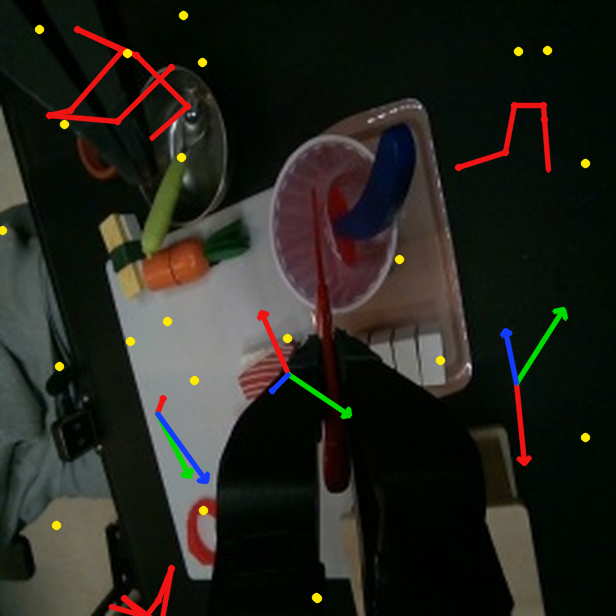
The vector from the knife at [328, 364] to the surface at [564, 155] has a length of thirty-two centimetres.
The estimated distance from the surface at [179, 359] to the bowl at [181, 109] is twenty-three centimetres.
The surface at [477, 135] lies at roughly thirty-five centimetres from the camera.
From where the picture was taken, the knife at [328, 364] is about twelve centimetres away.
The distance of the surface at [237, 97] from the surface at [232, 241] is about twelve centimetres.
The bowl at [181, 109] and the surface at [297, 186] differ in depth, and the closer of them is the surface at [297, 186].
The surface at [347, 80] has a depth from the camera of thirty-eight centimetres.
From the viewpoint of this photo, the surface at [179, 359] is forty-nine centimetres away.
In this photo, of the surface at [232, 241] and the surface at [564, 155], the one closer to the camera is the surface at [564, 155].
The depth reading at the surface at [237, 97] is forty-two centimetres.
